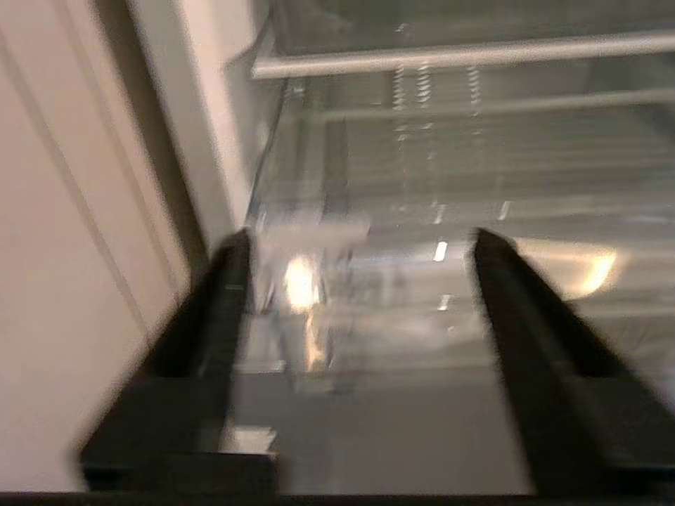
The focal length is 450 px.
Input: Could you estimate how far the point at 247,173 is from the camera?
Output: 33.1 cm.
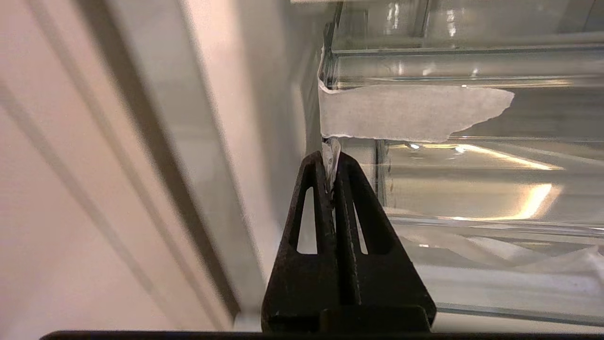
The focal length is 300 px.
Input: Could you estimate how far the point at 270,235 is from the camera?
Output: 18.9 cm.
